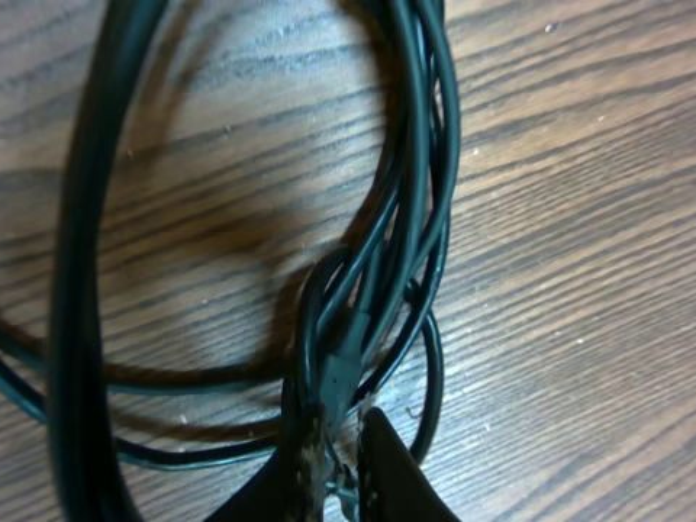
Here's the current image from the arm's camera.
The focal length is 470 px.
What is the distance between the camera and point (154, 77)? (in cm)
Around 11.0 centimetres.
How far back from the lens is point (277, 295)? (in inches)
It's 5.1 inches away.
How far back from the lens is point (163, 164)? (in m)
I'd say 0.115 metres.
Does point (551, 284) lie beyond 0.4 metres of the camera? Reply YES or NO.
NO
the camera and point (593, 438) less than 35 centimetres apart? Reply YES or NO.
YES
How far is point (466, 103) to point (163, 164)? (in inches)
I get 3.2 inches.
